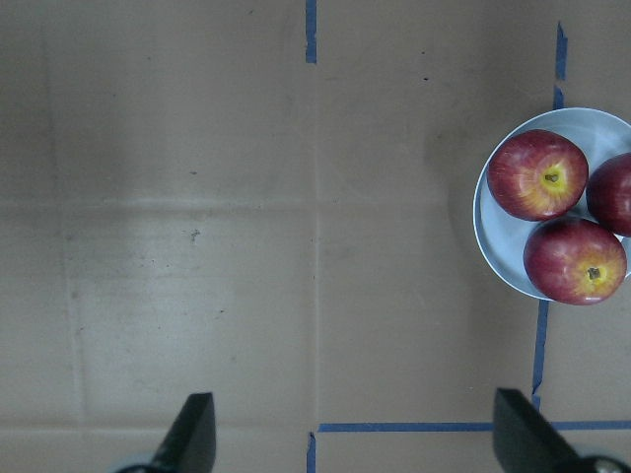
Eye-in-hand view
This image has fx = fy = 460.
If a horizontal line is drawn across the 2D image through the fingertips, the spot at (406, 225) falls above it.
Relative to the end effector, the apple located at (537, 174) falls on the right.
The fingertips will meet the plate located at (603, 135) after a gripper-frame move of 0.260 meters right, 0.129 meters up and 0.286 meters forward.
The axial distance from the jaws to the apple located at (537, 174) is 0.225 meters.
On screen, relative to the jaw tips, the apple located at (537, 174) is higher.
